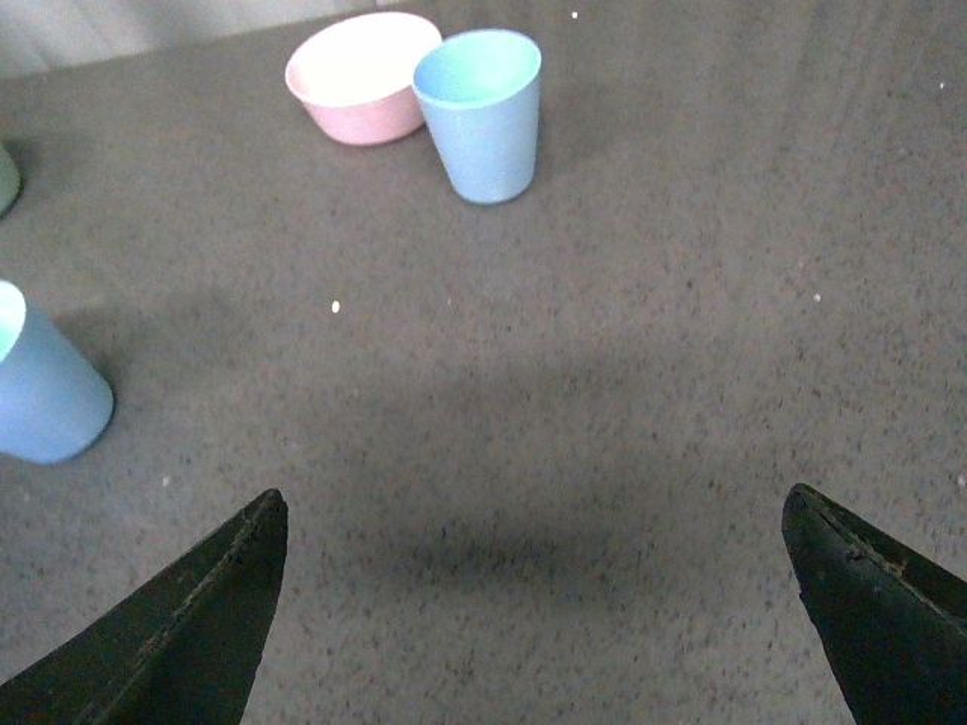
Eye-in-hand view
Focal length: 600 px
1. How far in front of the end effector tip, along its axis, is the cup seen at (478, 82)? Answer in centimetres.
34.8
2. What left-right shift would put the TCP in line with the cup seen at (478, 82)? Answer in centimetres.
1.3 to the left
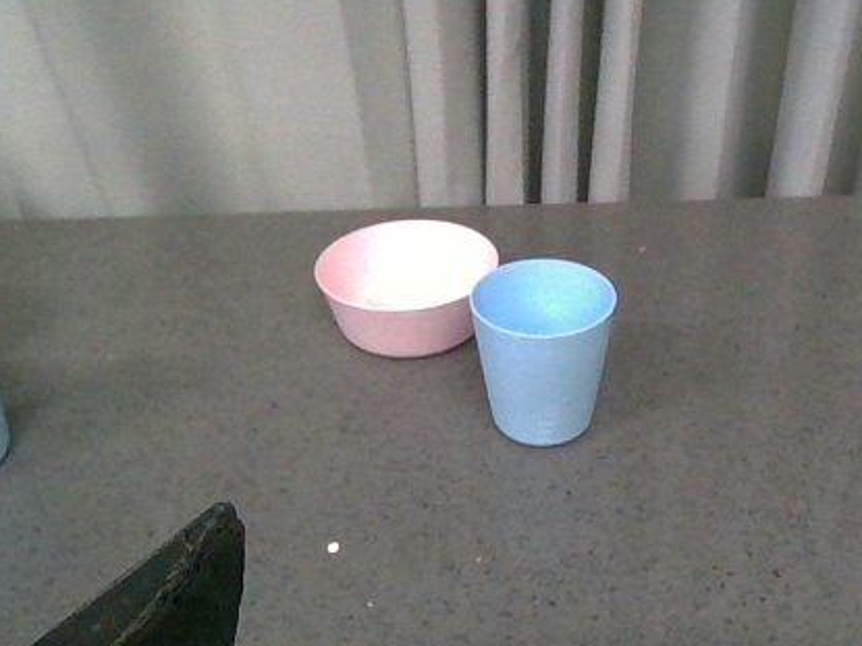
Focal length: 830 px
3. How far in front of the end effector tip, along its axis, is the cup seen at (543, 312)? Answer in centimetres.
33.8
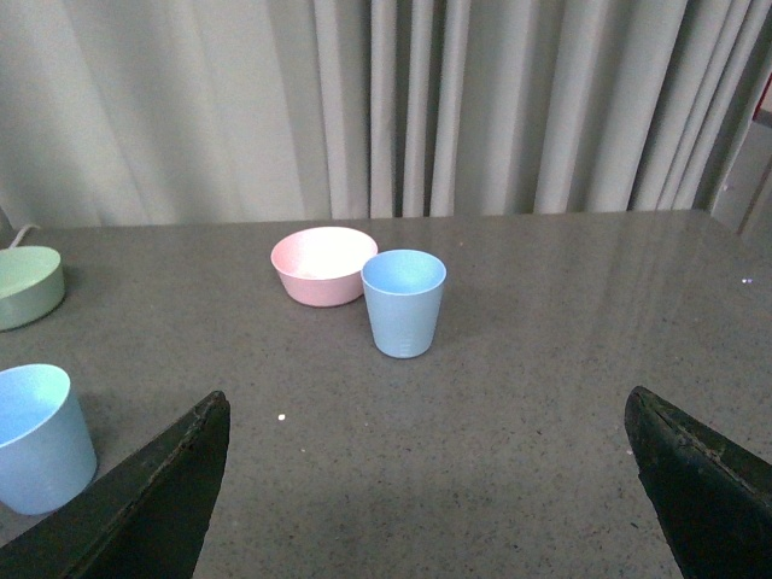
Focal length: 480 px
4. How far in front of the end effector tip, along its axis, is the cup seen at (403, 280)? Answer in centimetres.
33.8
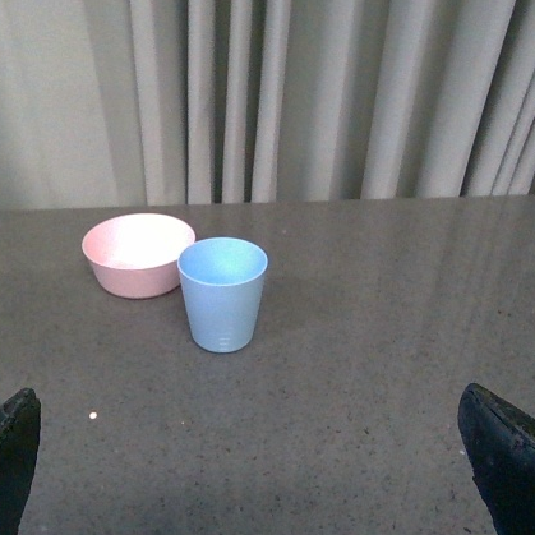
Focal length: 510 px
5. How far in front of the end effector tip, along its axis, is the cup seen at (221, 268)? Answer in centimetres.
33.8
